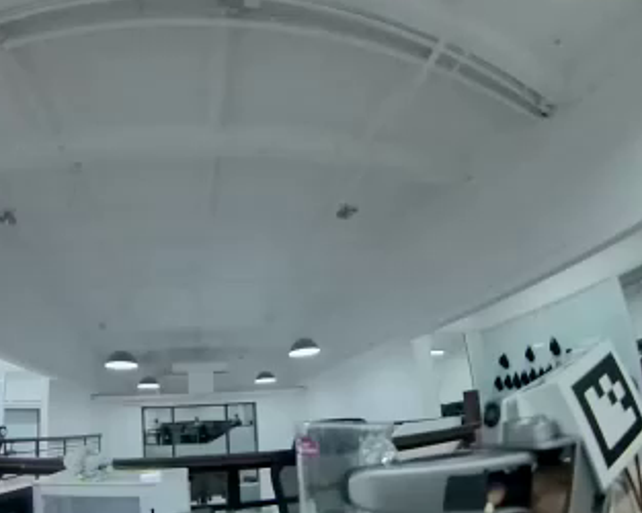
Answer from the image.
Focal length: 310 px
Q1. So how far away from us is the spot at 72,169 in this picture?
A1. That's 258.2 centimeters.

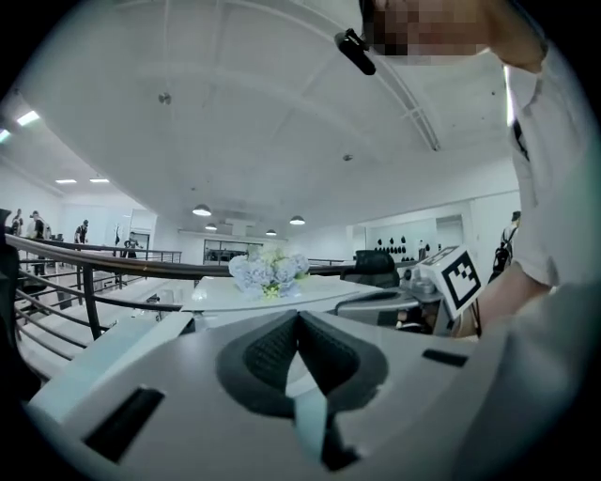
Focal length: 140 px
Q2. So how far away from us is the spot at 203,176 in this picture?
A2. That's 377.8 centimeters.

